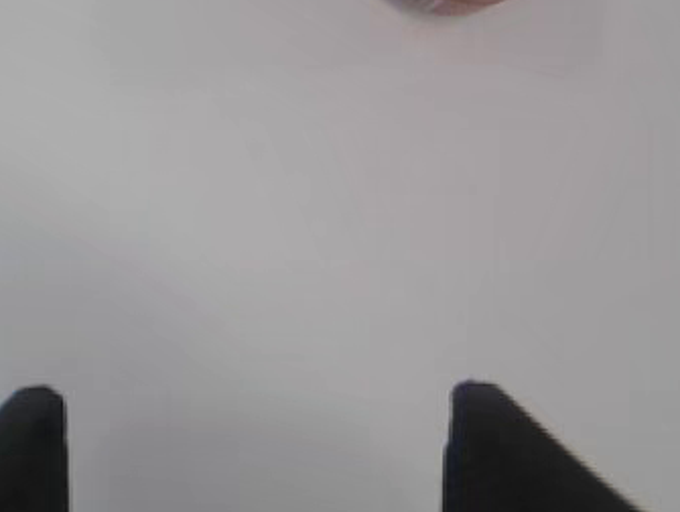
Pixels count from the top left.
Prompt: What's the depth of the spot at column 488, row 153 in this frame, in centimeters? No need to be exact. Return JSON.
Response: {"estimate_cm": 31}

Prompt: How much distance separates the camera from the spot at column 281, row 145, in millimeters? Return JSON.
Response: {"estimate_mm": 295}

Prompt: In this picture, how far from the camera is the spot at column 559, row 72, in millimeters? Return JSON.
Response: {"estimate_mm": 318}

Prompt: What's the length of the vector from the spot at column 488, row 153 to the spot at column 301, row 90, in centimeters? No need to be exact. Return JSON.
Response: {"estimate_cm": 6}

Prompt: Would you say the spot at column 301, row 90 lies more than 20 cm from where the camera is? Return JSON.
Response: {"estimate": true}

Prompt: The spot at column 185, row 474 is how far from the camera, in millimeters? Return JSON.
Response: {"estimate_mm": 290}

